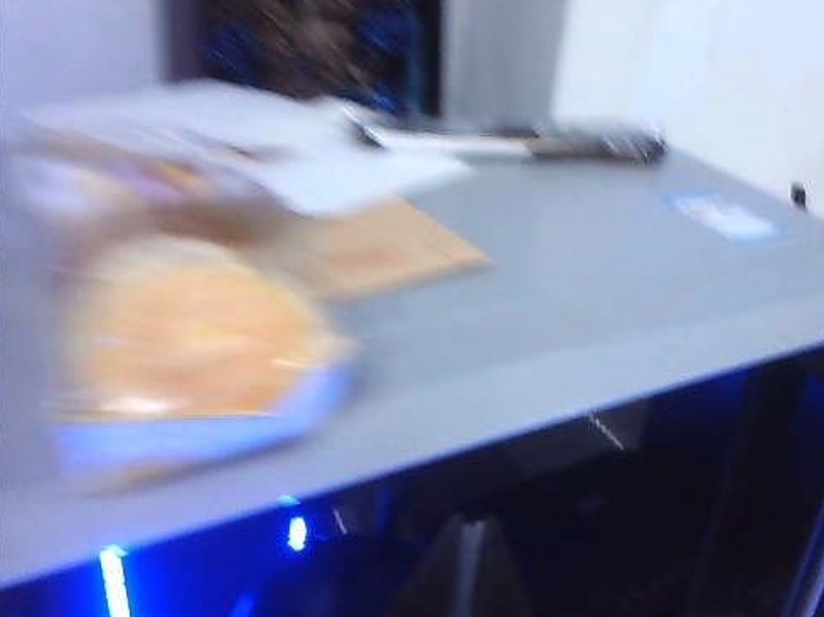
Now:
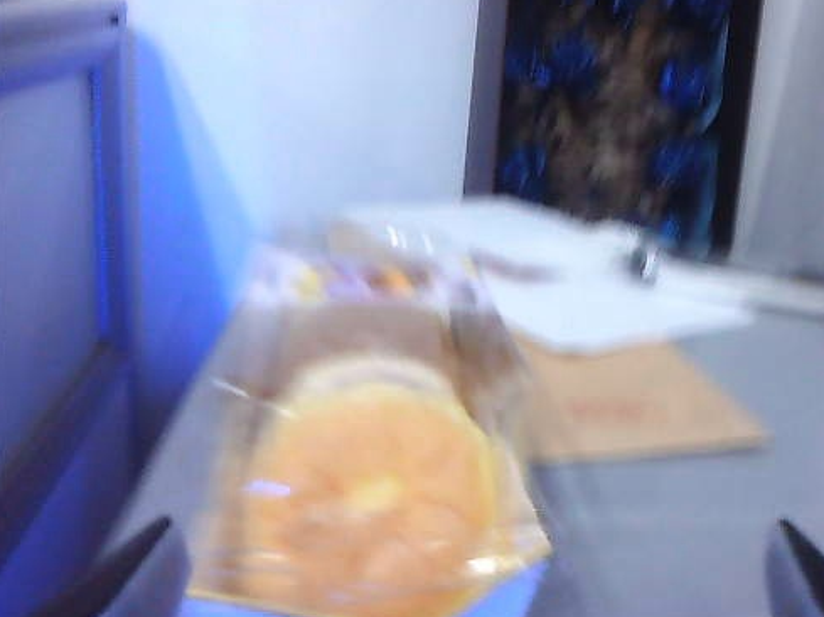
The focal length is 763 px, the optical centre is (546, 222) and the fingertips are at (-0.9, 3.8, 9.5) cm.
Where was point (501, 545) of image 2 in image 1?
[309, 356]
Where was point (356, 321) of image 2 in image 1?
[144, 212]
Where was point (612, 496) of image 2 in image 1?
[377, 316]
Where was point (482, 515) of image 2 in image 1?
[289, 339]
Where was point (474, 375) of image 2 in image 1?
[252, 245]
